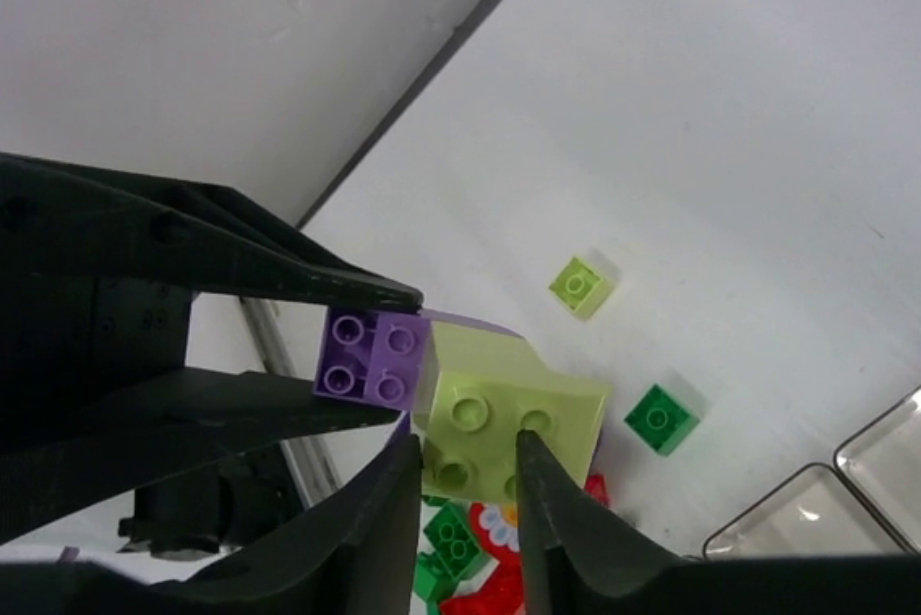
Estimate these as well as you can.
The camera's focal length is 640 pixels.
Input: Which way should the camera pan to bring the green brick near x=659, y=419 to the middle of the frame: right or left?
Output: right
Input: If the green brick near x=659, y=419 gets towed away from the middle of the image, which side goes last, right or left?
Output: left
